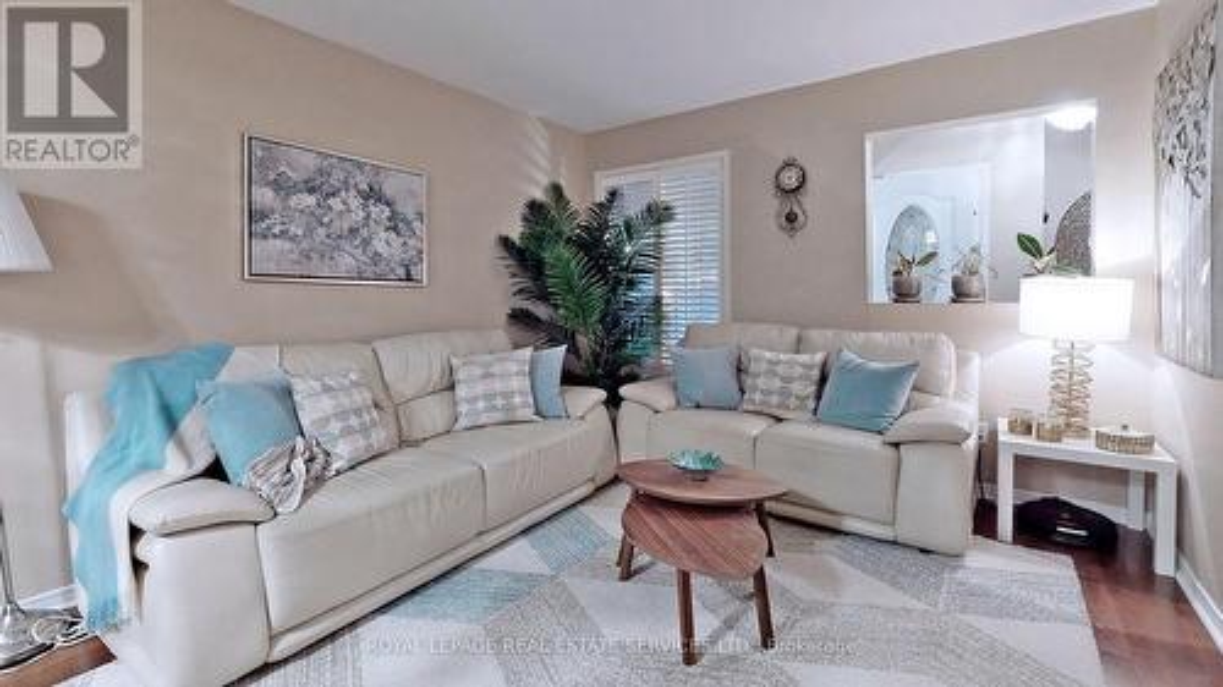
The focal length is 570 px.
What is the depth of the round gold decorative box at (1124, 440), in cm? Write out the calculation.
Endpoints: (1093, 435), (1155, 444)
True span ≈ 26.7 cm
Span in pixels = √((1155 - 1093)² + (444 - 435)²) = 63 px
Distance = focal length × true span / span in pixels = 570 × 26.7 / 63 = 241.6 cm
